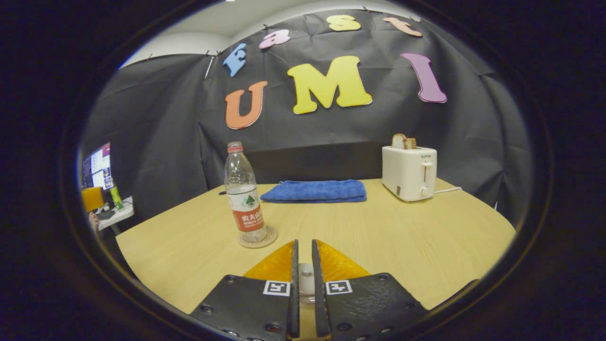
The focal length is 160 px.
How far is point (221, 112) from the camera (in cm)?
82.1
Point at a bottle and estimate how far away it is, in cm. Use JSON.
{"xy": [243, 196], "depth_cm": 27.1}
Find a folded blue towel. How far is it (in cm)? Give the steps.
Pixel: (315, 191)
Opposite edges: (266, 192), (366, 190)
Span in the image = √((366 - 266)² + (192 - 190)²) = 100 px
Physical span ≈ 35.8 cm
Depth = focal length · physical span / span in the image = 160 · 35.8 / 100 = 57.3 cm
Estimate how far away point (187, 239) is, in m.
0.310
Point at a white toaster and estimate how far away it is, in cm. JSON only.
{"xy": [409, 173], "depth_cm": 37.1}
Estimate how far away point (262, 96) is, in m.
0.738
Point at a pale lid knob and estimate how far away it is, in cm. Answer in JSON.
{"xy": [306, 276], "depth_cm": 8.6}
